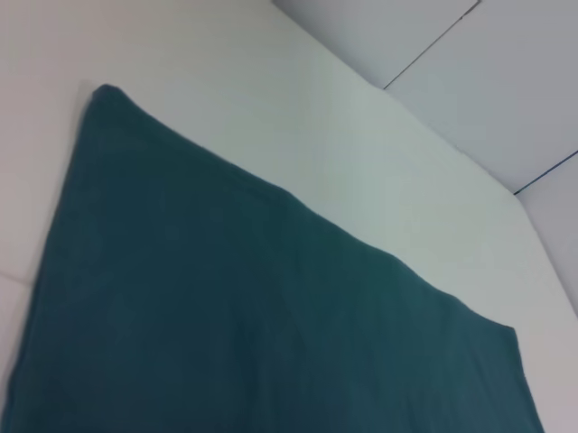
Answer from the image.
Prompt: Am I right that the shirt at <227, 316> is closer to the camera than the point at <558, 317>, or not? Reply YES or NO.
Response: YES

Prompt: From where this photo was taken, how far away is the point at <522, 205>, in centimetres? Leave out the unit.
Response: 103

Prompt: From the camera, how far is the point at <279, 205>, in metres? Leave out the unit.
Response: 0.47

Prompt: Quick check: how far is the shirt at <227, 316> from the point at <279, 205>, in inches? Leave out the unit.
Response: 6

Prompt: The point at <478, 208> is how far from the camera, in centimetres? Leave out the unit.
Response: 85

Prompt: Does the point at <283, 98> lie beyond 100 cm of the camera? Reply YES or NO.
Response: NO

